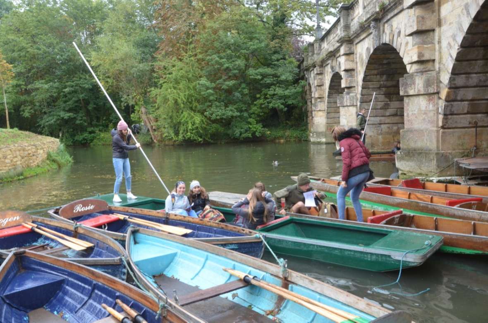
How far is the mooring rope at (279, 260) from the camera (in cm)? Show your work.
Endpoints: (258, 232), (287, 277)
Physical span ~ 44.2 cm
Span in pixels = sqrt((287 - 258)**2 + (277 - 232)**2) = 54 px
Focal length ~ 450 px
Depth = focal length * physical span / span in pixels = 450 * 44.2 / 54 = 368.3 cm
